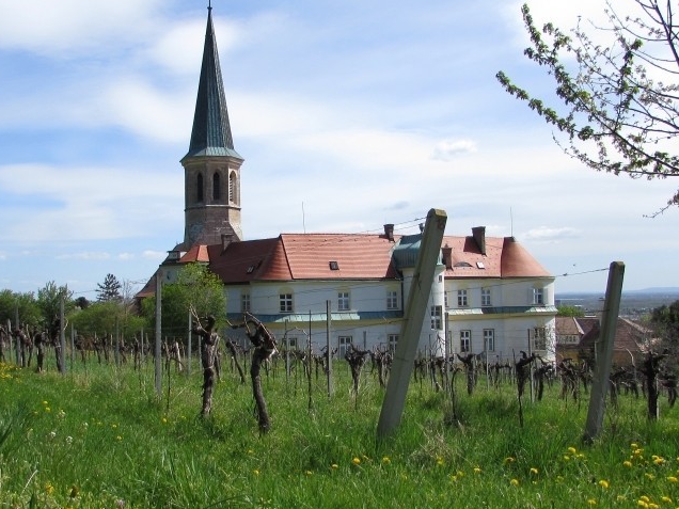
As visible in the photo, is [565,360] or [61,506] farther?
[565,360]

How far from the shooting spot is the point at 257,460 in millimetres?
6167

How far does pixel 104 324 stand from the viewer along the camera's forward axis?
60.6 m

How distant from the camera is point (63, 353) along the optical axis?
18065 mm

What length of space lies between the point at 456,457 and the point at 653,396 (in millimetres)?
5918

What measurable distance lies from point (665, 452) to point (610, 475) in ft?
3.29

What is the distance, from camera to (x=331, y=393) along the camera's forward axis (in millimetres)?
13641

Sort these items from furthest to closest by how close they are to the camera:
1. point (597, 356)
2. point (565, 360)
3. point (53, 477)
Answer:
1. point (565, 360)
2. point (597, 356)
3. point (53, 477)

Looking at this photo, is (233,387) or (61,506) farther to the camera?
(233,387)

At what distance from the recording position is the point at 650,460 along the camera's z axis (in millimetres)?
5943

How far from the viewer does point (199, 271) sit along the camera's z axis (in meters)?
62.1

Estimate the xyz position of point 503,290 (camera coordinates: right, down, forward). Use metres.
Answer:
(14.55, 3.28, 72.12)

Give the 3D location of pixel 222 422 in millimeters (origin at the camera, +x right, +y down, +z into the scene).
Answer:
(-1333, 1910, 9003)

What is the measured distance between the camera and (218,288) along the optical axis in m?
63.1

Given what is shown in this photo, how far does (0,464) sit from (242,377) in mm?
12228

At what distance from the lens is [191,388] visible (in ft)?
44.5

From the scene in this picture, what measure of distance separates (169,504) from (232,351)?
14994mm

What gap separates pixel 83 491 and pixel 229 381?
12.1m

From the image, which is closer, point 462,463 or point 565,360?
point 462,463

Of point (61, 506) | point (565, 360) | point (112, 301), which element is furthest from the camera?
point (112, 301)

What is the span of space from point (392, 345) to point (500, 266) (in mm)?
31983

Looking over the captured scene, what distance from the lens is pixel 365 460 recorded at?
600 cm

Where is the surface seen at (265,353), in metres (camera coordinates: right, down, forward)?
(-0.92, 1.23, 9.81)
